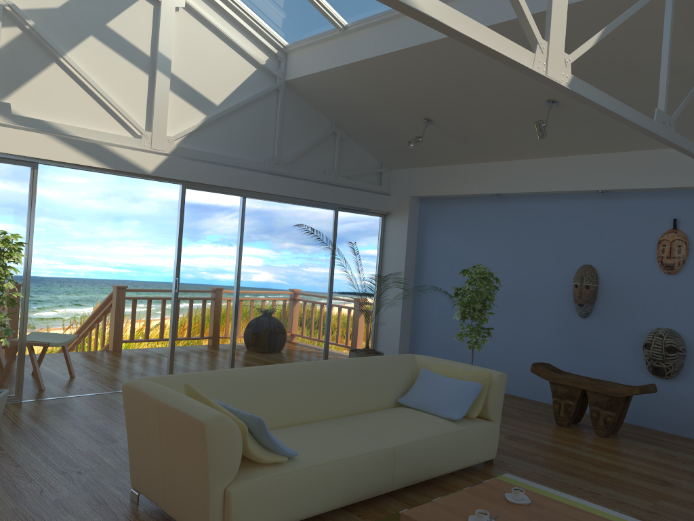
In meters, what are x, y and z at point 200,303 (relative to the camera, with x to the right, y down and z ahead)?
(-1.47, 0.43, 6.03)

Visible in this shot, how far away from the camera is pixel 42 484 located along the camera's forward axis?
3.33 m

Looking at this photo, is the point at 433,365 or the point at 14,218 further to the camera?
the point at 14,218

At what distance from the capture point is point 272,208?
657 centimetres

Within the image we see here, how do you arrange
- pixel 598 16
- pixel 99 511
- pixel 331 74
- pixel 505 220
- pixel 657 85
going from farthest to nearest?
1. pixel 505 220
2. pixel 331 74
3. pixel 657 85
4. pixel 598 16
5. pixel 99 511

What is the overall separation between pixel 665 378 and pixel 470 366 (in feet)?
7.48

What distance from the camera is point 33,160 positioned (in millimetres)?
4882

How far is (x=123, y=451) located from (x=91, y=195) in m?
8.68

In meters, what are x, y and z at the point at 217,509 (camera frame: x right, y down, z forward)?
(-0.57, 1.10, 2.66)

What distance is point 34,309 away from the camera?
36.3 feet

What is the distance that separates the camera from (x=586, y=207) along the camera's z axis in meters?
6.09

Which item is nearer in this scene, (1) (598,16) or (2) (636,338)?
(1) (598,16)

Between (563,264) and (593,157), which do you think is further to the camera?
(563,264)

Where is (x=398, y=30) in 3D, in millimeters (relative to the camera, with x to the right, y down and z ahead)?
(463, -2050, 5369)

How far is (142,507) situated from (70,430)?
4.89ft

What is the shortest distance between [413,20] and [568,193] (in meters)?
2.40

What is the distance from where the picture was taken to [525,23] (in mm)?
2578

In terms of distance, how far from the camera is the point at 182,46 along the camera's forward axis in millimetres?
5784

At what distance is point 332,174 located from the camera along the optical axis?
7113 millimetres

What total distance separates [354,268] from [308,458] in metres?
4.62

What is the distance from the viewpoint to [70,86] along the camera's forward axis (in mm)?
5103

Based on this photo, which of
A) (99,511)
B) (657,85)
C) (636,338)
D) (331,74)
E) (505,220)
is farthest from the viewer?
(505,220)

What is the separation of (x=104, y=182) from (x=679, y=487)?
10716mm
